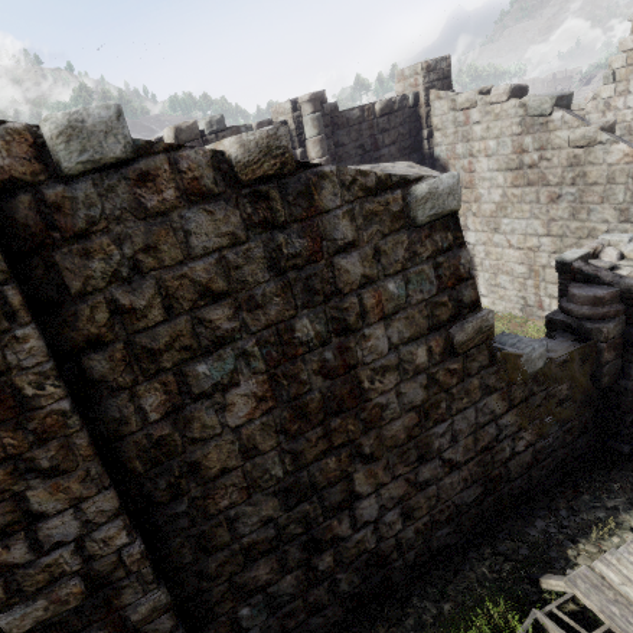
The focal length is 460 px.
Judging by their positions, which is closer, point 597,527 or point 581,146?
point 597,527

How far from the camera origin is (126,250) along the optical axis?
13.0 ft

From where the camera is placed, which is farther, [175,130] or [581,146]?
[581,146]

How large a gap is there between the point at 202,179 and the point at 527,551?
7.29 m

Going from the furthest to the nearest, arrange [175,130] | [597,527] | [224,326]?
1. [175,130]
2. [597,527]
3. [224,326]

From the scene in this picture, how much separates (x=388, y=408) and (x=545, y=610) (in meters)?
3.20

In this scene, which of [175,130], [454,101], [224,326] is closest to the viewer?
[224,326]

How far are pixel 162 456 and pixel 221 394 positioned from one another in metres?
0.88

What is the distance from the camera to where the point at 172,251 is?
4.18 metres

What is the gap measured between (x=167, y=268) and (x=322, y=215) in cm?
173

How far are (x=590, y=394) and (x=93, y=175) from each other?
835 cm

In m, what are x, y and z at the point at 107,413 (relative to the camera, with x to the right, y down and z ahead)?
(-2.00, 0.92, 4.14)

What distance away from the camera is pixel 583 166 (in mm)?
13260

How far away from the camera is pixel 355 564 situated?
6.43 m

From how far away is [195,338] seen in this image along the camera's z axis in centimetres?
447

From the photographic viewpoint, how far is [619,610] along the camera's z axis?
5661mm

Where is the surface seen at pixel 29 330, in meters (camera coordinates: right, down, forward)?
(-2.21, 0.11, 3.31)

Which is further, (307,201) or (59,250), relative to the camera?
(307,201)

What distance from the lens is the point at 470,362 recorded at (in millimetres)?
6728

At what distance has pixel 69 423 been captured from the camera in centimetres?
360

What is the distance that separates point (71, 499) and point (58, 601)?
3.40 ft

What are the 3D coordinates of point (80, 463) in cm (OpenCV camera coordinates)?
(-206, 128, 371)

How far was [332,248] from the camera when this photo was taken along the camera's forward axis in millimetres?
5116
